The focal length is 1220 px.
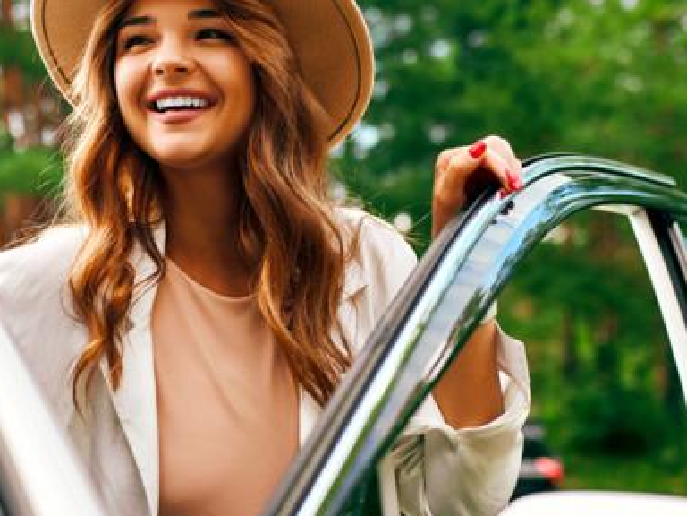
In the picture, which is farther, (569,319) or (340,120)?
(569,319)

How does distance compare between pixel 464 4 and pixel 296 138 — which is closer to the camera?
pixel 296 138

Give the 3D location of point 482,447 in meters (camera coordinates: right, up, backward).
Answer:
(0.12, -0.17, -1.08)

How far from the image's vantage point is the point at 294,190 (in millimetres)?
1375

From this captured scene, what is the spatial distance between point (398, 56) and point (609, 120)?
1.43 metres

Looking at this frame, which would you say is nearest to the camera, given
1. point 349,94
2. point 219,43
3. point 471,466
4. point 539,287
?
point 471,466

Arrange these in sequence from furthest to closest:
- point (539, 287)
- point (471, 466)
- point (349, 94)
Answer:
point (539, 287)
point (349, 94)
point (471, 466)

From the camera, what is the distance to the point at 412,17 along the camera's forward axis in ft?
25.4

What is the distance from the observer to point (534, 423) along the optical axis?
6436 millimetres

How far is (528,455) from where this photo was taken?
17.0ft

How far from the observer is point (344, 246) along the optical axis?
4.55ft

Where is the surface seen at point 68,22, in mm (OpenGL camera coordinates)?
(-336, 288, -1477)

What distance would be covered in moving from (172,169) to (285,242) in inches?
5.9

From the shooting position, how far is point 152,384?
1.17m

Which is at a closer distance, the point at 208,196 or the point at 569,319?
the point at 208,196

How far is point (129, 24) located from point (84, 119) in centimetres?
16

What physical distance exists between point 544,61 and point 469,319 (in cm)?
772

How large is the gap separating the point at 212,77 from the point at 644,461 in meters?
6.59

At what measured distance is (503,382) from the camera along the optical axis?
3.78 feet

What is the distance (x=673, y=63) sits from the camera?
7.57 metres

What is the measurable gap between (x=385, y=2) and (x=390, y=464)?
673cm

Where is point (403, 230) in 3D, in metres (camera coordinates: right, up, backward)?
(0.08, 0.04, -1.62)

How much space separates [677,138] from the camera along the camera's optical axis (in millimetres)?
7258
